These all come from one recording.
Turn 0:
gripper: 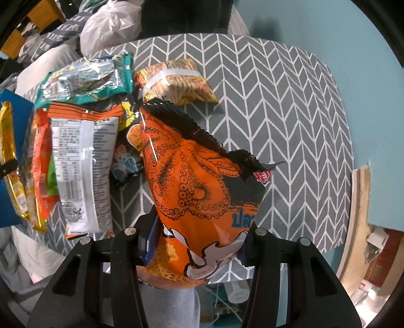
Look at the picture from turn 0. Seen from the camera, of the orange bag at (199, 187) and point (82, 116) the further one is point (82, 116).
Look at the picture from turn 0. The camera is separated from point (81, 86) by 7.1 in.
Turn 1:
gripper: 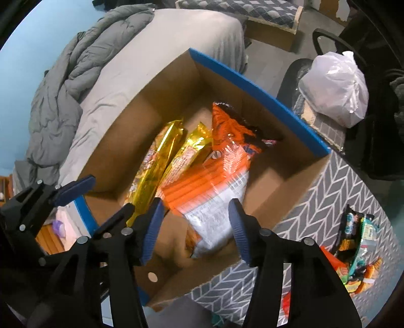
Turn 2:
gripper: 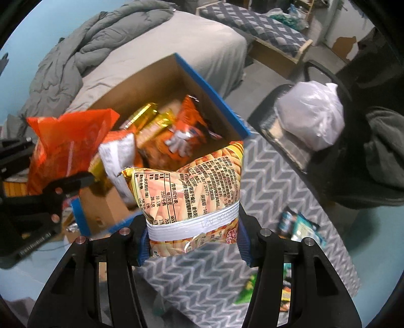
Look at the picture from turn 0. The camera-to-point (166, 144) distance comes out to 3.4 in.
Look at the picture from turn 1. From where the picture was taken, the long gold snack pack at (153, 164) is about 8.8 in away.
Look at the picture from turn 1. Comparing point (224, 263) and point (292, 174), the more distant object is point (292, 174).
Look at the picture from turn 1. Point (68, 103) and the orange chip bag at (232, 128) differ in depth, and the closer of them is the orange chip bag at (232, 128).
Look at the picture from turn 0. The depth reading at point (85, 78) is 7.2 in.
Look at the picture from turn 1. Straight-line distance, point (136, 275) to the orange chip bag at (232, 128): 9.7 in.
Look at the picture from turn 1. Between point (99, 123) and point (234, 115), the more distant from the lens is point (99, 123).
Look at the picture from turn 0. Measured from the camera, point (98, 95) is 7.6 in away.
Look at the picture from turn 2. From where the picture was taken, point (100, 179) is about 10.8 in away.
